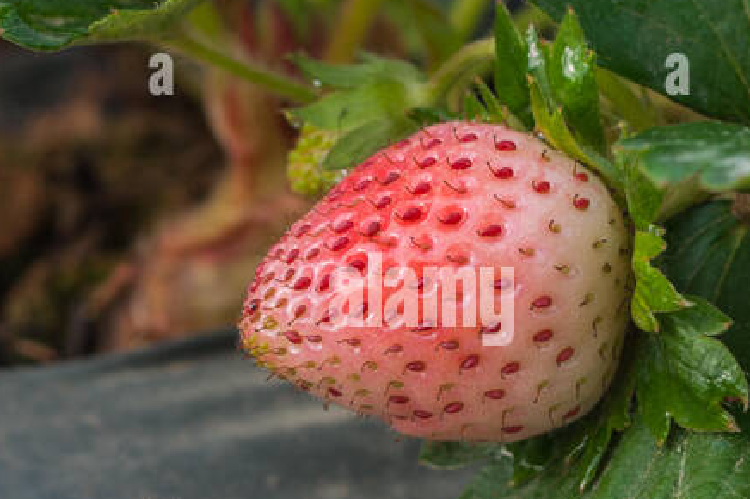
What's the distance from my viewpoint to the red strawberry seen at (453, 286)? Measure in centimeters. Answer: The red strawberry seen at (453, 286) sits about 17.5 centimeters away.
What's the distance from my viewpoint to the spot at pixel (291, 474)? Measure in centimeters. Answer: The spot at pixel (291, 474) sits about 24.1 centimeters away.
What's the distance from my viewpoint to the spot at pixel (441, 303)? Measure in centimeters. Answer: The spot at pixel (441, 303) sits about 17.5 centimeters away.
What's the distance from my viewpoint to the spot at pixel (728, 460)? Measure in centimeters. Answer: The spot at pixel (728, 460) sits about 18.1 centimeters away.
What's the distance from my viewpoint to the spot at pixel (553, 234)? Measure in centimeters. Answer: The spot at pixel (553, 234) sits about 17.7 centimeters away.
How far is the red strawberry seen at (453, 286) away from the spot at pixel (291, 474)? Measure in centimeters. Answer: Looks like 7.0 centimeters.
